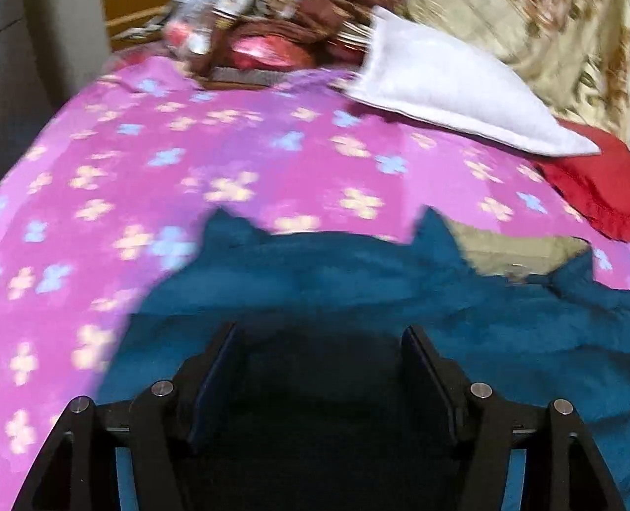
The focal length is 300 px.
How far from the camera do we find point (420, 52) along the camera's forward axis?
412 mm

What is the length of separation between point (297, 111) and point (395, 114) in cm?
14.4

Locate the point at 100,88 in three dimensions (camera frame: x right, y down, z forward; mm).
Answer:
(-440, -340, 435)

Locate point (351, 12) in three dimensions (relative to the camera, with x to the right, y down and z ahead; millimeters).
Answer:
(72, -507, 480)

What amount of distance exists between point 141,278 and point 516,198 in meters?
0.430

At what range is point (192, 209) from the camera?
11.01 inches

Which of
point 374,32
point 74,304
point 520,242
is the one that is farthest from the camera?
point 374,32

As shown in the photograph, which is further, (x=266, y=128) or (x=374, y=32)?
(x=374, y=32)

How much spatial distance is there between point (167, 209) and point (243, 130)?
15.7 centimetres

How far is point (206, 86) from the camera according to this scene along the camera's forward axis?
1.768 feet

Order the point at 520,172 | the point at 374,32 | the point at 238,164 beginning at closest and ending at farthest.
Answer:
the point at 238,164
the point at 520,172
the point at 374,32

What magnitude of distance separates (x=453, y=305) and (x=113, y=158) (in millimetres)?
425

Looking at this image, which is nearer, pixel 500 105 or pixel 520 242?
pixel 520 242

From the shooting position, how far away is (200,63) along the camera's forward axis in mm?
515

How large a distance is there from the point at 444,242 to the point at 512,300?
2.81 inches

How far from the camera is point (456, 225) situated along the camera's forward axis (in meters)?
0.255

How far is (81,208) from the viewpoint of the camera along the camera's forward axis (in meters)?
0.277

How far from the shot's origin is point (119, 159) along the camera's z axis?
33.0cm

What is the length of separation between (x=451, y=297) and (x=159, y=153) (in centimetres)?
36.5

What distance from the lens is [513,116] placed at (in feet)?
1.194

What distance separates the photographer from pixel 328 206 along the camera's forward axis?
289 millimetres

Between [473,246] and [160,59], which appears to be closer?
[473,246]

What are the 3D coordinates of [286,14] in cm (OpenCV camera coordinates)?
(-6.1, -50.8, 48.9)
